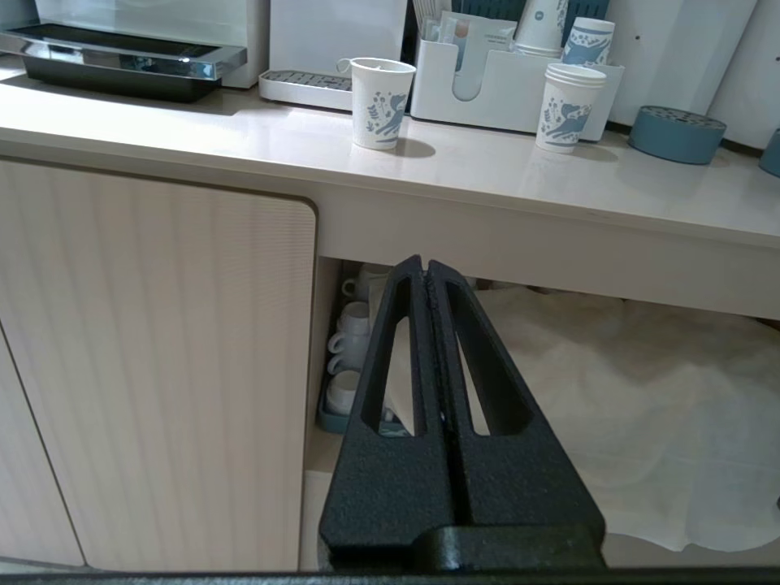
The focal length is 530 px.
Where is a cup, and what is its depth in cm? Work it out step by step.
Position in the image: (575, 82)
Edge pixels: (542, 104), (589, 113)
Span in pixels = sqrt((589 - 542)^2 + (113 - 104)^2) = 48 px
True span ≈ 5.9 cm
Distance from the camera = focal length * true span / span in pixels = 530 * 5.9 / 48 = 65.1 cm
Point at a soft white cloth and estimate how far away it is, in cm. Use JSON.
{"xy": [661, 383], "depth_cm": 80.2}
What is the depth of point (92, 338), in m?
0.678
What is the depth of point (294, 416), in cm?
73.0
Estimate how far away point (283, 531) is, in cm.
88.5
